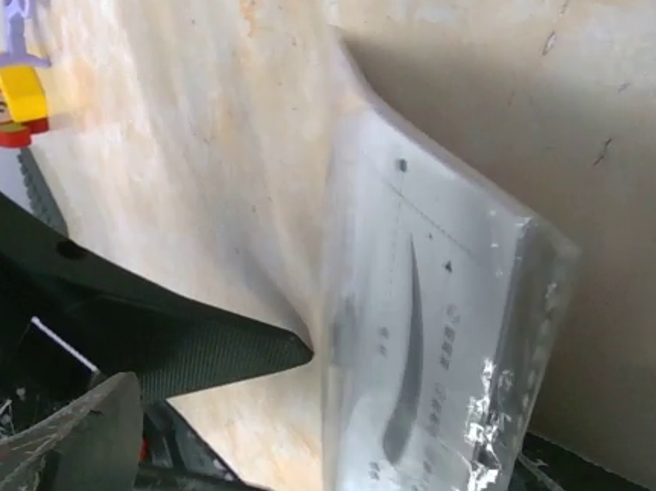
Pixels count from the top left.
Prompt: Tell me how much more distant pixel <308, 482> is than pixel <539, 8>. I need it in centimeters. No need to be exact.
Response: 14

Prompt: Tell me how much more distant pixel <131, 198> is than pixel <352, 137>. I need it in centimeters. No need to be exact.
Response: 21

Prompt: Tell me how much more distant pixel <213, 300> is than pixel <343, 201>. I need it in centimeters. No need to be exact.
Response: 13

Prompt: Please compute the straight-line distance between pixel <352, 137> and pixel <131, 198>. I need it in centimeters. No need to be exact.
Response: 24

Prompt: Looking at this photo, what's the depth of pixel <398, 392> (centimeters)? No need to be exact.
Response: 13

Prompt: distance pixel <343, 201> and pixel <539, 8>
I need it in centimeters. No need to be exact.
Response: 6

